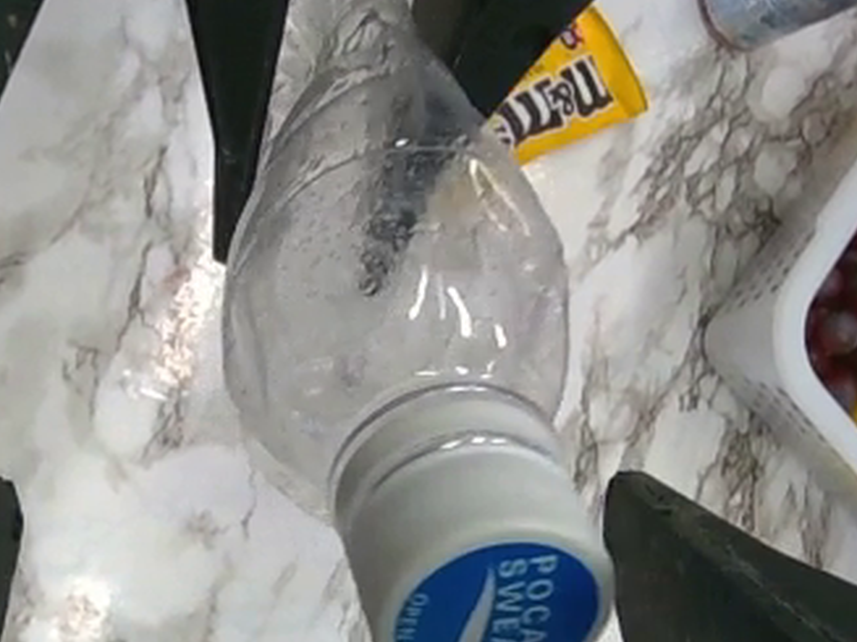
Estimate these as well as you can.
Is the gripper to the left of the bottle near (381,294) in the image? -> yep
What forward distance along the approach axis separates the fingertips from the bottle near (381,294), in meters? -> About 0.027 meters along the axis.
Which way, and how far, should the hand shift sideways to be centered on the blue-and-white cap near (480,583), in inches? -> 0.8 inches right, roughly.
